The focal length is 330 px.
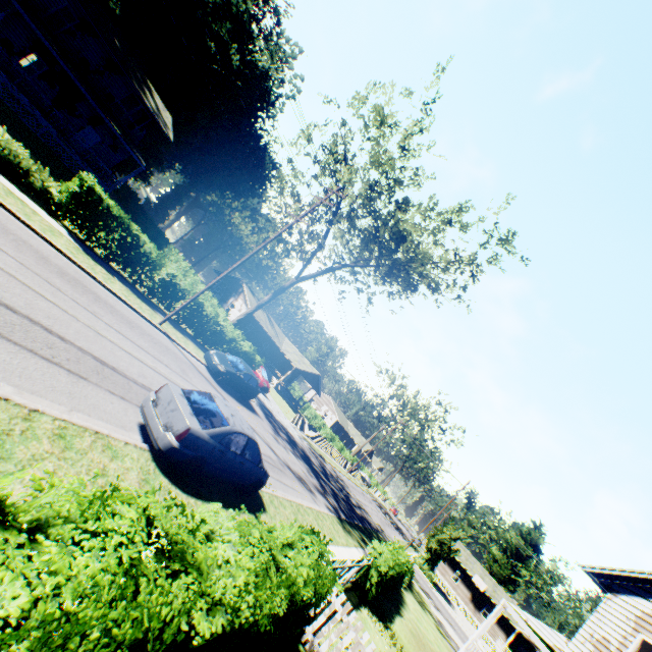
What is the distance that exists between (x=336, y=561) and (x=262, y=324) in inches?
1501

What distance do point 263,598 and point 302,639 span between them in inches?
198

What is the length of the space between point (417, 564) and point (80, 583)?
1918 inches

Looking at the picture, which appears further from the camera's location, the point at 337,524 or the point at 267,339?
the point at 267,339

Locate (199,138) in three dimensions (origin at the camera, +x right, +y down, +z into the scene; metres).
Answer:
(-22.48, -33.31, 57.78)

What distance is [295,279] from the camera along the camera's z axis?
26.3 m

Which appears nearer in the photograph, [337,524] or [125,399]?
[125,399]

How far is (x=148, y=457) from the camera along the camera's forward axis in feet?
22.5

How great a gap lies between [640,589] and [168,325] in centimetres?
2378

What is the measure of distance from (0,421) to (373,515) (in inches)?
1622

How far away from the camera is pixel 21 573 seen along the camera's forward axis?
1.78 meters

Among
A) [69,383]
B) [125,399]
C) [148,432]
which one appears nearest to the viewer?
[69,383]

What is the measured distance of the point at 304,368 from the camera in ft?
163

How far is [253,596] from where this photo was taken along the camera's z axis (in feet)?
12.0

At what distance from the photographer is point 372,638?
1065cm

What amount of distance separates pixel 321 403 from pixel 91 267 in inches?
2569

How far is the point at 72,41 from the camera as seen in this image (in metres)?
24.0

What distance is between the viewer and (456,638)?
83.4ft

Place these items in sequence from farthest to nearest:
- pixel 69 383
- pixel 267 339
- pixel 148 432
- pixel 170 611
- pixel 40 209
pixel 267 339 → pixel 40 209 → pixel 148 432 → pixel 69 383 → pixel 170 611

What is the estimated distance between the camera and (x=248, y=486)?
959 cm

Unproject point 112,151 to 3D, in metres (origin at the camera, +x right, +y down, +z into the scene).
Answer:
(-18.88, -15.46, 28.84)

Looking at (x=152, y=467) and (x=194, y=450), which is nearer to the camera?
(x=152, y=467)

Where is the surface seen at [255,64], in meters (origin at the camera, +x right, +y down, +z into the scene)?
(-9.90, -36.55, 45.59)
